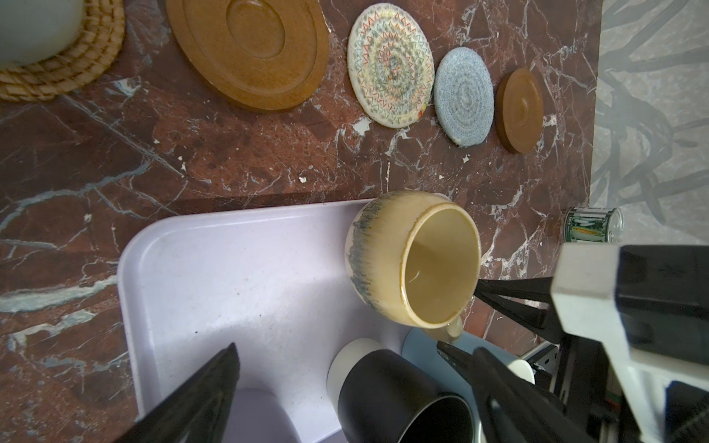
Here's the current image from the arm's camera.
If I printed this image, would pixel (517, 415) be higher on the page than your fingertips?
No.
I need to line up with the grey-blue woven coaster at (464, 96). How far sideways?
That's 13 centimetres to the right.
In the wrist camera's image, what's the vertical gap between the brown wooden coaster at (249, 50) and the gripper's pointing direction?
Shift 11 centimetres up to line up.
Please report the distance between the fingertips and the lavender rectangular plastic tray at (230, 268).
I'd put it at 13 centimetres.
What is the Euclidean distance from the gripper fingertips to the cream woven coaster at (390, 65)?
Estimated at 25 centimetres.
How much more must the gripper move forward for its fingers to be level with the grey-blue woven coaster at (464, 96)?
I'd say 27 centimetres.
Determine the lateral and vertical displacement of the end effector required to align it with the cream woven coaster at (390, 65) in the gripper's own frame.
It's 4 centimetres to the right and 11 centimetres up.
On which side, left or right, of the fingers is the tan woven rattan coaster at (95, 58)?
My answer: left.
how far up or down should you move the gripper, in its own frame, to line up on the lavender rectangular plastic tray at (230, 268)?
Move the gripper 3 centimetres down.
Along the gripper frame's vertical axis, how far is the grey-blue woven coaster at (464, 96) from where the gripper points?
That's 8 centimetres up, gripper frame.
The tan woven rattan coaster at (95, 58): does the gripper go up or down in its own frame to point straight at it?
The gripper should go up.
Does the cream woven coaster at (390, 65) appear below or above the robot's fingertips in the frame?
The cream woven coaster at (390, 65) appears above the robot's fingertips in the frame.
